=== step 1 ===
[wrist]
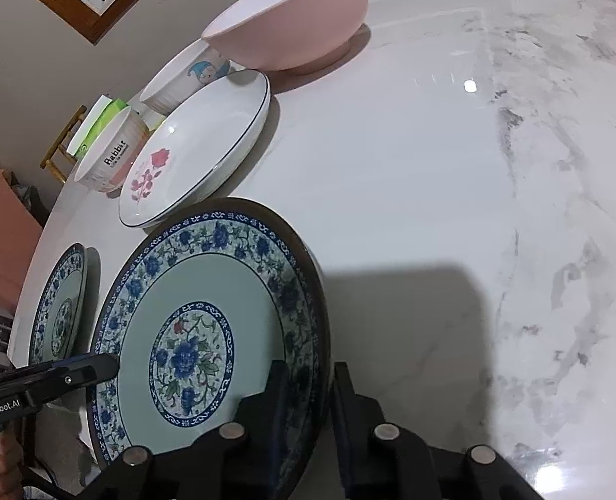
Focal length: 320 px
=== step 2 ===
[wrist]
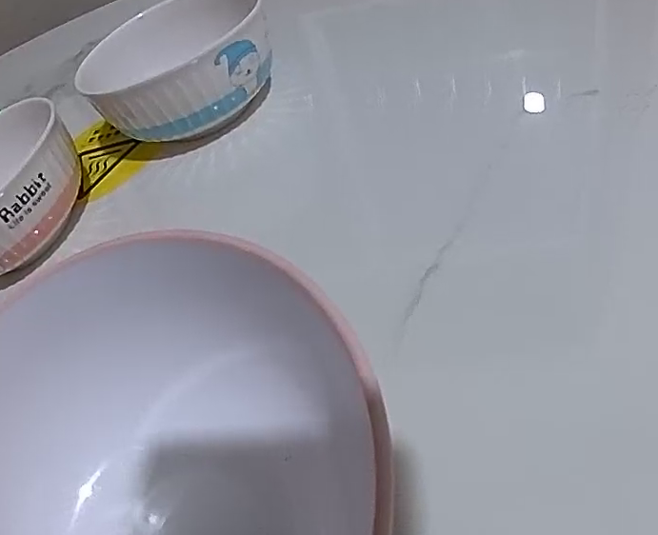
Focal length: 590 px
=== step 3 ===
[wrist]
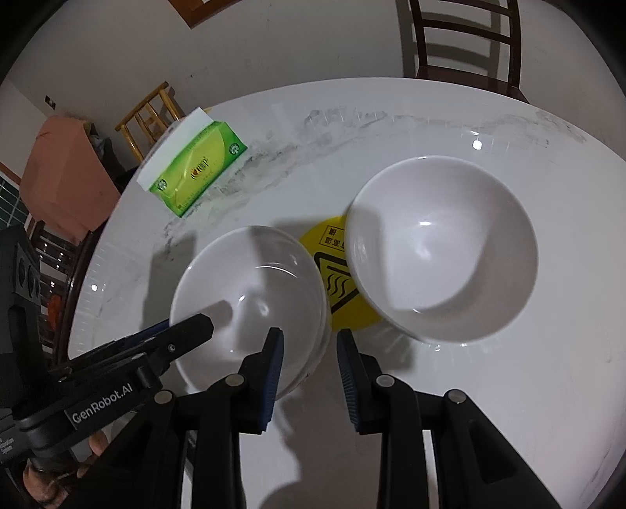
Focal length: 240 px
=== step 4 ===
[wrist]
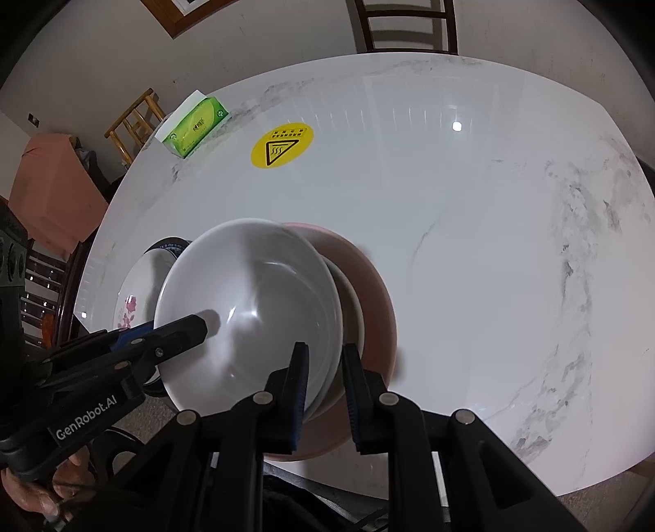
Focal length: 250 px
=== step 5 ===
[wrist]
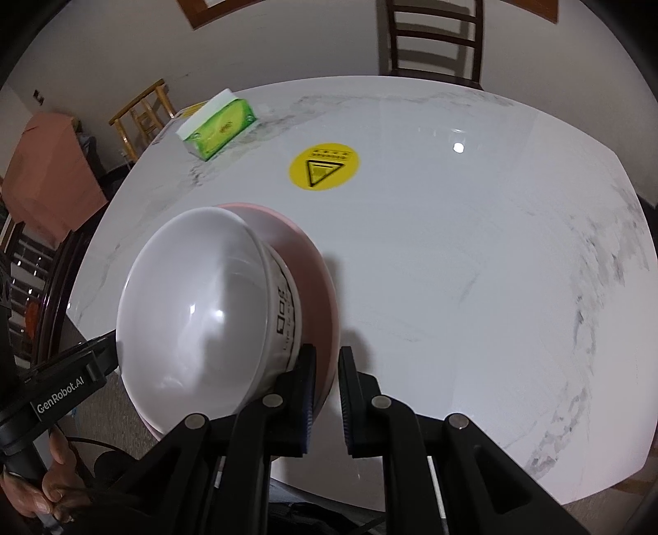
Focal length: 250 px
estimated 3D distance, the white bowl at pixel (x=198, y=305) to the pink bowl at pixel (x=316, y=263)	0.088 m
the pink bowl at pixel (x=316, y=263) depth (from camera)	0.131 m
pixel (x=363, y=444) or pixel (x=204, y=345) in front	pixel (x=363, y=444)
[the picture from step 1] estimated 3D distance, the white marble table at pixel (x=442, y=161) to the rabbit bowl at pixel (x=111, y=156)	0.322 m
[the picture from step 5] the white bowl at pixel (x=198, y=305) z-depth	0.154 m
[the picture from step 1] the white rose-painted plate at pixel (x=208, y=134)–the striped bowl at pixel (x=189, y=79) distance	0.070 m
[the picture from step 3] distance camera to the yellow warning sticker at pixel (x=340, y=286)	0.184 m
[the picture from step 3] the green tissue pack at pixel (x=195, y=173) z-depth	0.262 m
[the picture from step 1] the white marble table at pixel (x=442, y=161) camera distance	0.149 m
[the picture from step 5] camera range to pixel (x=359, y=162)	0.311 m
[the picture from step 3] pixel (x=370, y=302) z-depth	0.111 m
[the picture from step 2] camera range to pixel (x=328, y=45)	0.369 m
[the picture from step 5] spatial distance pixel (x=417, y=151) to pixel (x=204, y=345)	0.341 m
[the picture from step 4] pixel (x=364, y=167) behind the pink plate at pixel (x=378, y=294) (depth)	0.130 m
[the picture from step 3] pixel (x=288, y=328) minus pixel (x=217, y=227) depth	-0.089 m
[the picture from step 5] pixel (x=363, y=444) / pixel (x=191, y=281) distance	0.139 m
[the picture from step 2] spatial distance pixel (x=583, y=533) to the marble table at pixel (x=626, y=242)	0.119 m
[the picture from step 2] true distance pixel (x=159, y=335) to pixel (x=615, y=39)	0.311 m
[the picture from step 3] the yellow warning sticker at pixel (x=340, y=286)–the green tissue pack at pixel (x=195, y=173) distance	0.229 m
